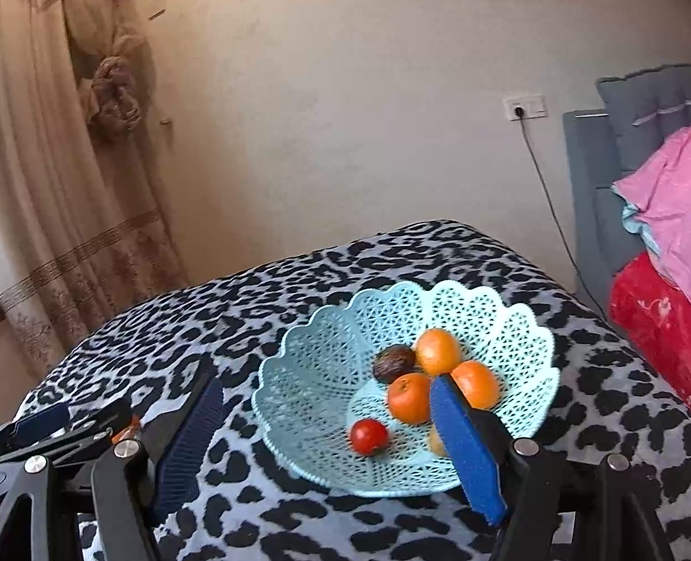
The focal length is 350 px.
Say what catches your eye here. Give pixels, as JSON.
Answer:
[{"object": "red blanket", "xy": [663, 338]}, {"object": "grey padded headboard", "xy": [657, 103]}]

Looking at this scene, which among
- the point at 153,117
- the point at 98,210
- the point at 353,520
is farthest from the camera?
the point at 153,117

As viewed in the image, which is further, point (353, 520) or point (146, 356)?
point (146, 356)

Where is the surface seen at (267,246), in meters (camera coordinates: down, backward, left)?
(-0.139, -1.363, 0.314)

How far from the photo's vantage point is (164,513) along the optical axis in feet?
0.189

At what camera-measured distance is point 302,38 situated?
3.415 feet

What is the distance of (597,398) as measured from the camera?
20.0 cm

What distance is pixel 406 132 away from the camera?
45.82 inches

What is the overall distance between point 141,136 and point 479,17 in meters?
1.464

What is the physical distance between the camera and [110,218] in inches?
37.90

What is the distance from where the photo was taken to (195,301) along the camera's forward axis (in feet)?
1.829

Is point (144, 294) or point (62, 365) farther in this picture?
point (144, 294)

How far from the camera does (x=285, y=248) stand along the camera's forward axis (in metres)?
1.360

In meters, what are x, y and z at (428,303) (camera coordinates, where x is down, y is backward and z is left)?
(0.022, -0.319, -0.078)

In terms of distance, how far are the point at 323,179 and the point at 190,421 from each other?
1.240m

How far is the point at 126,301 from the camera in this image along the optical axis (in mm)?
1044

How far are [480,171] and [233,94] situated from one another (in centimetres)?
98.3

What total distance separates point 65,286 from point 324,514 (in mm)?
903
